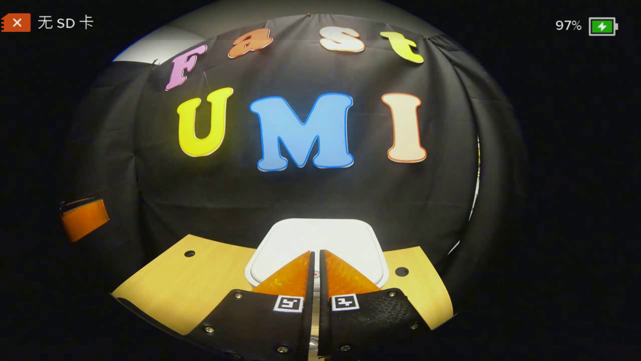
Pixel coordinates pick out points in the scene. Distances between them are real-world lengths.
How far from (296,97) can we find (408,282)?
0.815 metres

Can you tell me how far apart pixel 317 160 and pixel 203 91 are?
0.582m

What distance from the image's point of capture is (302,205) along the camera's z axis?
1.913 ft

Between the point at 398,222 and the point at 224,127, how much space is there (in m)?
0.801

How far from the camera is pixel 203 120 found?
17.65 inches

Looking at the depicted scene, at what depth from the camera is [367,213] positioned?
0.592 metres

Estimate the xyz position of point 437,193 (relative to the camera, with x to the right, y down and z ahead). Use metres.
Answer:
(0.506, 0.042, 0.553)

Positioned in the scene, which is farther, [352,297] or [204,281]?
[204,281]

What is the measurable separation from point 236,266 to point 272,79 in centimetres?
78.4

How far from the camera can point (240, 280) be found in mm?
414

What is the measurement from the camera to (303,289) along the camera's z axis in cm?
8.1

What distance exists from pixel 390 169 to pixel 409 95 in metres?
0.351

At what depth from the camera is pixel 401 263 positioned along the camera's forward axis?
0.501 m

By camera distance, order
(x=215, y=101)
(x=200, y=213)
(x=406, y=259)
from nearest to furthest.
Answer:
(x=215, y=101) → (x=406, y=259) → (x=200, y=213)

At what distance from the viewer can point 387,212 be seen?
0.591 meters

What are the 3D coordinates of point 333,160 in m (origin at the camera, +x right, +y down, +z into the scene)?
(0.049, -0.093, 0.534)

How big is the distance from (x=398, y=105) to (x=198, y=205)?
3.111ft

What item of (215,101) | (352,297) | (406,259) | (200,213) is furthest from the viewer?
(200,213)

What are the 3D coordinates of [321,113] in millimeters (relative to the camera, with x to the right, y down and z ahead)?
(8, -260, 475)

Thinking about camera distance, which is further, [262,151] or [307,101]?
[262,151]

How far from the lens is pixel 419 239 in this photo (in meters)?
0.615

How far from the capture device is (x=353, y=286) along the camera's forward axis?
82mm

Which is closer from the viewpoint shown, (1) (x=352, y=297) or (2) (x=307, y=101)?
(1) (x=352, y=297)
